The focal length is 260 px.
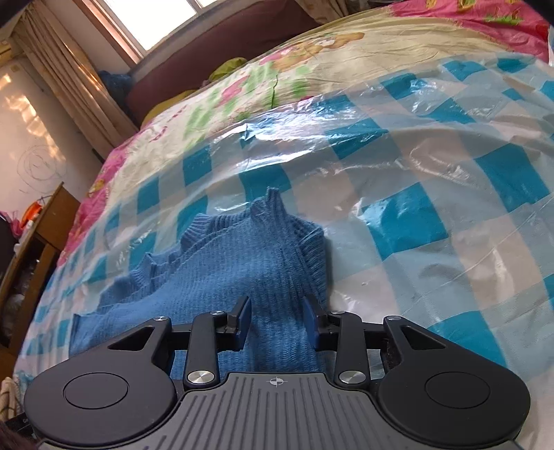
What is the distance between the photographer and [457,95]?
20.8 centimetres

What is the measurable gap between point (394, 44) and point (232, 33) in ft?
5.067

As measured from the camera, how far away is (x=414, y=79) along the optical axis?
269 millimetres

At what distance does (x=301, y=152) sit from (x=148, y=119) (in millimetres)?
1789

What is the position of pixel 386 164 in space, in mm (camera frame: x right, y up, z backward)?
(92, 65, -202)

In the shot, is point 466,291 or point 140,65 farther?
point 140,65

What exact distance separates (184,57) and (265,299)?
2042mm

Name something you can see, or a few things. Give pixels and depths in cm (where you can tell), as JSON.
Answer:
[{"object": "floral quilt", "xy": [311, 62], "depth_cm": 47.6}, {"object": "checked sheet", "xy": [432, 193], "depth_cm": 17.0}, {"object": "sweater", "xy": [242, 262]}]

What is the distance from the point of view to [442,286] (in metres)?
0.134

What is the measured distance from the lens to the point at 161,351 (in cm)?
7.1

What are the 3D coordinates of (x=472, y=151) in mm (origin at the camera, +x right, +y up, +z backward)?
(160, 73, -160)

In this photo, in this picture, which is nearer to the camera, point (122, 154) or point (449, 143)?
point (449, 143)

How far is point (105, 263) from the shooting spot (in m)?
0.363

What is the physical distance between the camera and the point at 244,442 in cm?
3.6

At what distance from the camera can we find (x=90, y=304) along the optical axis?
1.076 ft

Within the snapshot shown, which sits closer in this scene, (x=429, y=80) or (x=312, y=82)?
(x=429, y=80)

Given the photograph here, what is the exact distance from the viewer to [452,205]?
15.7 cm

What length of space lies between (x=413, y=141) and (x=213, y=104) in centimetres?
58.4
